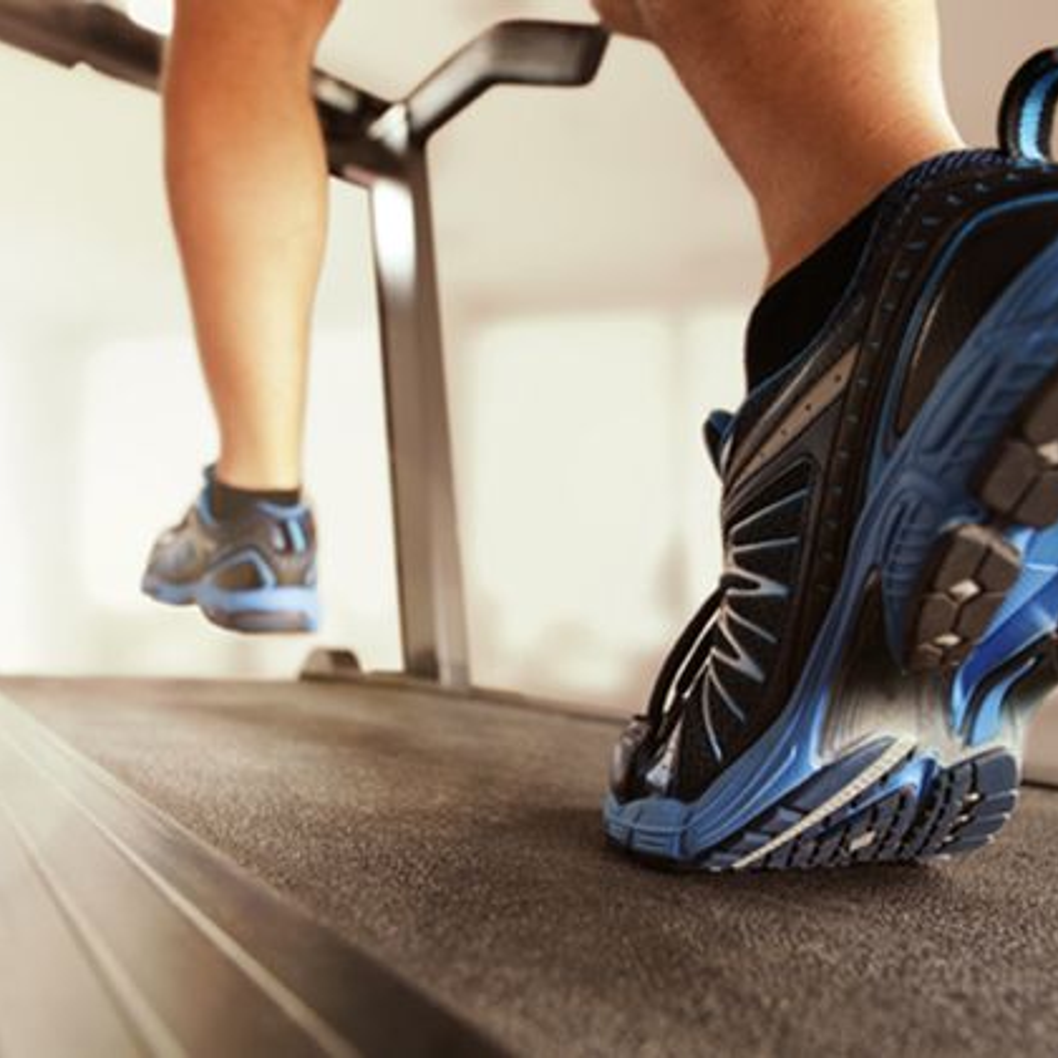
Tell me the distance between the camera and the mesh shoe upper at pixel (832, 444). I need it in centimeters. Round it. About 53 cm.
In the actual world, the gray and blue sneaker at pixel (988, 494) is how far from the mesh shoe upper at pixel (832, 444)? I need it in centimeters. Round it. About 8 cm.
